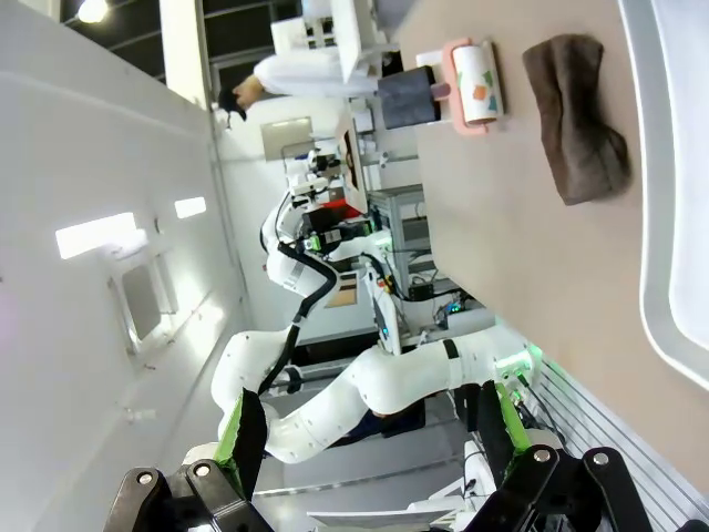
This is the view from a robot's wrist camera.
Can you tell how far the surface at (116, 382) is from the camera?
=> Its depth is about 2.25 m.
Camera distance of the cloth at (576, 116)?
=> About 0.31 m from the camera.
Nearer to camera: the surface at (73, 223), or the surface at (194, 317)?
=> The surface at (73, 223) is the nearer one.
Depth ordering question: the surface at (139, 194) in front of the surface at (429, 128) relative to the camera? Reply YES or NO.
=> NO
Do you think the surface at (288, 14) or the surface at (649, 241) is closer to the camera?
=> Pretty sure it's the surface at (649, 241).
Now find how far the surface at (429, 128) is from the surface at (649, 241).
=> 0.66 m
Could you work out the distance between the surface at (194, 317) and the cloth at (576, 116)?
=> Straight line: 4.11 m.
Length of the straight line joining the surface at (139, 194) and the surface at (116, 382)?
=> They're about 1.66 m apart.
